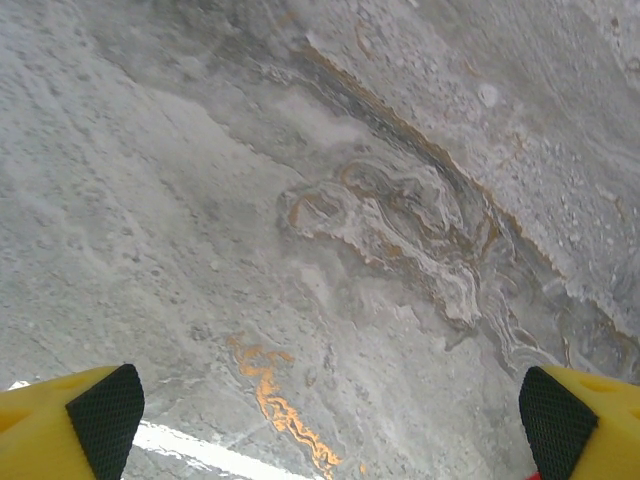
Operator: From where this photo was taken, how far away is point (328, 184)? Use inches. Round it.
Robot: 6 inches
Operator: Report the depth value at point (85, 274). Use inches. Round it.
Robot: 5 inches
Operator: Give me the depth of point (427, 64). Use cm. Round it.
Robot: 17 centimetres
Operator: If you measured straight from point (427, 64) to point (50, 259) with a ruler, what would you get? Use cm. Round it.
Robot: 17 centimetres
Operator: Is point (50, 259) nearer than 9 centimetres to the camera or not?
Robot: no
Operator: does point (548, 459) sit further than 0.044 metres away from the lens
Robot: yes
